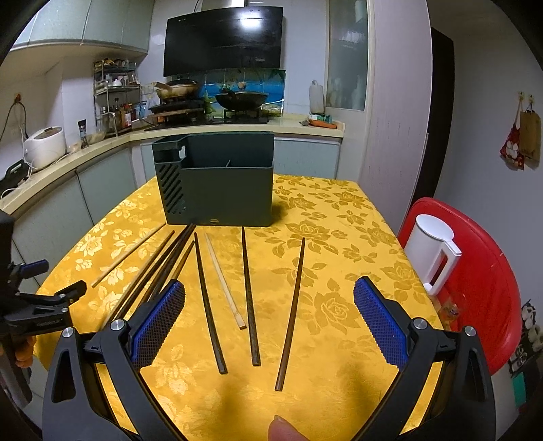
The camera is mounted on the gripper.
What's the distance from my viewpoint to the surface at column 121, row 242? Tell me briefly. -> The depth is 12.8 inches.
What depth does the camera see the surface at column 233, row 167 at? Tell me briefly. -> The depth is 12.7 inches.
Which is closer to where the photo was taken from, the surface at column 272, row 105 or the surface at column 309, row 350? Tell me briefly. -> It's the surface at column 309, row 350.
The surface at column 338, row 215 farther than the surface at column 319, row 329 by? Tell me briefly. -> Estimated 8.5 inches.
